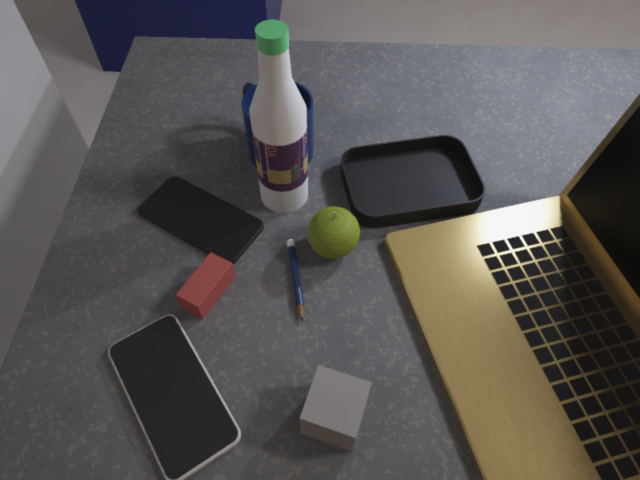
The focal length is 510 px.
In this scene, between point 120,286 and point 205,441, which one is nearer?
point 205,441

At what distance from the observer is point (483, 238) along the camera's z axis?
0.598m

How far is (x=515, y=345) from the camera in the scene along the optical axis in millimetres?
522

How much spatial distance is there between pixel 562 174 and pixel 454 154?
0.142 metres

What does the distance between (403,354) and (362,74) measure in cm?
45.6

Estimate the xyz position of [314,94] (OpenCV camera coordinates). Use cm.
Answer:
(-0.8, -21.7, 76.1)

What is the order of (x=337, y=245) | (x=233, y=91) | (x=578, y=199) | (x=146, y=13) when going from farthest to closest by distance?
(x=146, y=13) > (x=233, y=91) > (x=578, y=199) > (x=337, y=245)

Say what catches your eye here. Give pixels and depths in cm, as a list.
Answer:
- pen (295, 277): 57.0 cm
- tray (410, 181): 66.0 cm

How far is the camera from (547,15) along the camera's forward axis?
1972 mm

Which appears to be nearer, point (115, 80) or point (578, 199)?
point (578, 199)

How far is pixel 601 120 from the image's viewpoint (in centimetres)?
73.3

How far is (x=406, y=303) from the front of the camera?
56.2 centimetres

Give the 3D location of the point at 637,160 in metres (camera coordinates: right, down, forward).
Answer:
(0.328, -0.082, 0.528)

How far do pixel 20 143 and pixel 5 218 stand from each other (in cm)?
12.9

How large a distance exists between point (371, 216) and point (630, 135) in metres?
0.284

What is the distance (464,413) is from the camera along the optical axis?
483 millimetres

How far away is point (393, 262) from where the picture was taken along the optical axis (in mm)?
585

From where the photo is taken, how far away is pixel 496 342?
1.719ft
